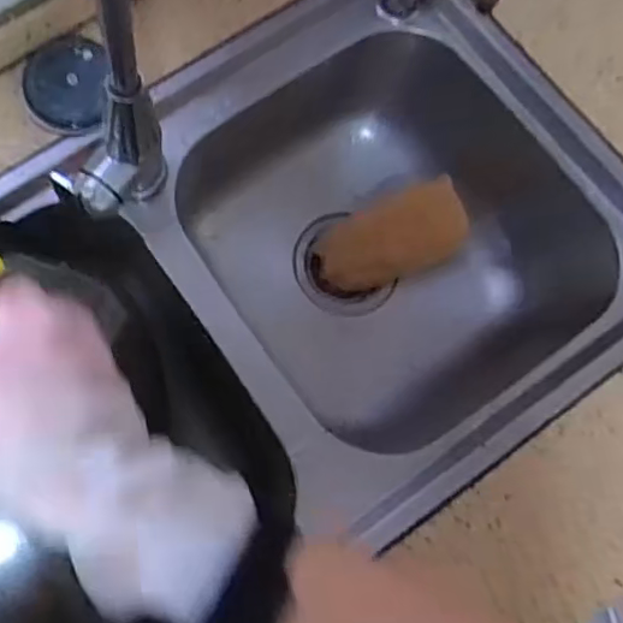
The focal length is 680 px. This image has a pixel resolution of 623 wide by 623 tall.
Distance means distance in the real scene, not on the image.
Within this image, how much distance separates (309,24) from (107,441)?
17.56 inches

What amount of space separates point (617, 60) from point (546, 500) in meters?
0.366

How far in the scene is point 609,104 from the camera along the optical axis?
63.0 centimetres

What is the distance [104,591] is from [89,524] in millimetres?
34

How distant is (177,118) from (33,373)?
1.054 ft

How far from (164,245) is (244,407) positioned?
0.477 feet

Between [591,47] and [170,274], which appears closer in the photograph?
[170,274]

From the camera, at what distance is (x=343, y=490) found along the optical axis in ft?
1.741

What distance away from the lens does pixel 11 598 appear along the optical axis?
0.361 m

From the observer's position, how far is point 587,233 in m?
0.634

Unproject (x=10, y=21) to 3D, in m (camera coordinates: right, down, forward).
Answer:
(-0.240, -0.232, 0.486)

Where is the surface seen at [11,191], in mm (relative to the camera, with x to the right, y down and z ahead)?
(-239, -94, 498)

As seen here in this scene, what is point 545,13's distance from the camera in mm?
634

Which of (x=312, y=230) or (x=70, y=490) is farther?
(x=312, y=230)

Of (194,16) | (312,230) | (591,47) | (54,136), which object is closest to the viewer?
(54,136)

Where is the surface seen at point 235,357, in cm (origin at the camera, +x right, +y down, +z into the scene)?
(-6.6, 3.6, 55.2)

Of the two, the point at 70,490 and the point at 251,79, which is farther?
the point at 251,79

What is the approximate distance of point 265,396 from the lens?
0.548m

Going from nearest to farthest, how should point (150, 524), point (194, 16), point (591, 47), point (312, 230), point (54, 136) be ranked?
point (150, 524) → point (54, 136) → point (194, 16) → point (591, 47) → point (312, 230)

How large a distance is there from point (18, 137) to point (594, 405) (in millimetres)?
489

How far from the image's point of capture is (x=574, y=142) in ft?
2.031

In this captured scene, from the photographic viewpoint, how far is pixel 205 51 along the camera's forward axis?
0.560m

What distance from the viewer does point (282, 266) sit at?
0.733 metres
